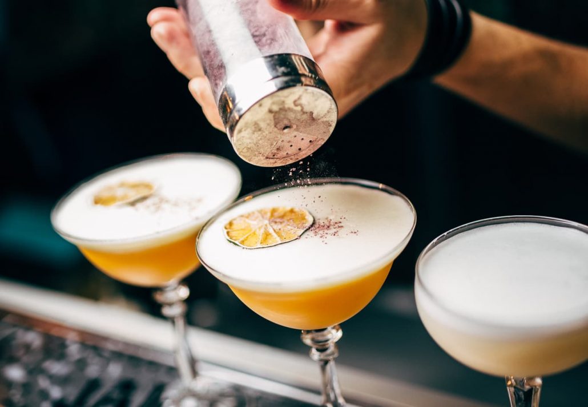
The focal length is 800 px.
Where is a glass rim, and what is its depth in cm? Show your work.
Location: (317, 281)
Edge pixels: (200, 264), (414, 209)
Apparent size = √((414 - 200)² + (264 - 209)²) = 221 px
True size ≈ 9.2 cm
Depth = focal length × true size / apparent size = 800 × 9.2 / 221 = 33.3 cm
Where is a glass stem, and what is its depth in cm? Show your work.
Location: (178, 322)
Edge pixels: (170, 285), (189, 384)
Apparent size = √((189 - 170)² + (384 - 285)²) = 101 px
True size ≈ 5.8 cm
Depth = focal length × true size / apparent size = 800 × 5.8 / 101 = 45.9 cm
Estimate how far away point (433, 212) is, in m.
0.63
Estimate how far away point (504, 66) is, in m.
0.46
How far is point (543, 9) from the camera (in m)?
0.51
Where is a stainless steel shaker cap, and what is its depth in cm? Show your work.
Location: (277, 110)
Edge pixels: (227, 133), (328, 86)
Apparent size = √((328 - 227)² + (133 - 86)²) = 111 px
True size ≈ 4.3 cm
Depth = focal length × true size / apparent size = 800 × 4.3 / 111 = 31.0 cm
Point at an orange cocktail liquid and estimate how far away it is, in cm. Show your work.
Location: (315, 302)
Edge pixels: (247, 306), (381, 287)
Apparent size = √((381 - 247)² + (306 - 287)²) = 135 px
True size ≈ 5.8 cm
Depth = focal length × true size / apparent size = 800 × 5.8 / 135 = 34.4 cm
